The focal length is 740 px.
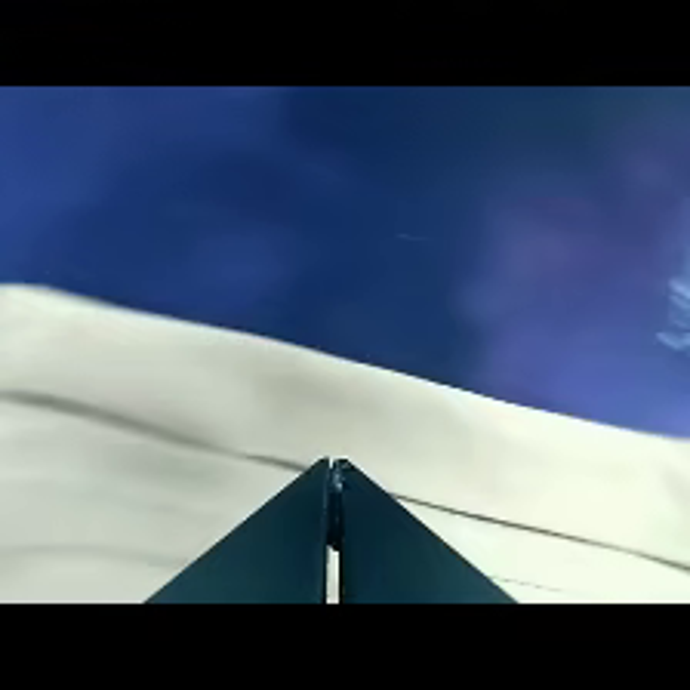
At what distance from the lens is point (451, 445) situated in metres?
0.343

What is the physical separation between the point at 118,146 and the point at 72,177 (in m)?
0.020

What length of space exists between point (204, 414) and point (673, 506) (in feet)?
0.892

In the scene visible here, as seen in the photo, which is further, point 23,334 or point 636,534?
point 636,534

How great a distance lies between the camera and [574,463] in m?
0.375

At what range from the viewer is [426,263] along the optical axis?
329mm

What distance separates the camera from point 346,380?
317mm

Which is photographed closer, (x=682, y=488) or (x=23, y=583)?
(x=23, y=583)

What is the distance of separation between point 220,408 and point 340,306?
0.067 m

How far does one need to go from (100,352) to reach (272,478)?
87 mm

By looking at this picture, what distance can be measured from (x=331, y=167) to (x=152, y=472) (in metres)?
0.142

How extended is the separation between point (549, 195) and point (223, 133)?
0.520ft

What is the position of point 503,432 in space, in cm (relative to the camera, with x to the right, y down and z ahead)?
(8.7, 3.6, 35.5)

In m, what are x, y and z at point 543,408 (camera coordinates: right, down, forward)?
(0.109, 0.025, 0.365)

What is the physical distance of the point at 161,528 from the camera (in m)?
0.287

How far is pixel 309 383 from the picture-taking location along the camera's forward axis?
1.016ft

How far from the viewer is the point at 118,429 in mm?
278

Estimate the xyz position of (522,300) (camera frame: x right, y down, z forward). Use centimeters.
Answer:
(9.5, -2.7, 35.2)

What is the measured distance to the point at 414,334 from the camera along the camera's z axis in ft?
1.083

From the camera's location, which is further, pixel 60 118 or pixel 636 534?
pixel 636 534

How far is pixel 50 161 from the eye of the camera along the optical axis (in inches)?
10.17
